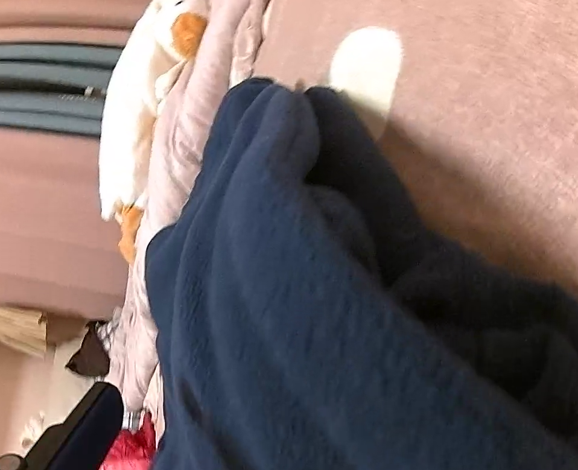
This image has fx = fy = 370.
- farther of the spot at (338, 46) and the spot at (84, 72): The spot at (84, 72).
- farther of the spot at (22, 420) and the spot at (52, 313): The spot at (52, 313).
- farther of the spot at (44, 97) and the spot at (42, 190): The spot at (42, 190).
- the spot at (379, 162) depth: 12.0 centimetres.
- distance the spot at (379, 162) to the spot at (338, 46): 11.5 centimetres.
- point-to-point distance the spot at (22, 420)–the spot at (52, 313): 59.5 centimetres.
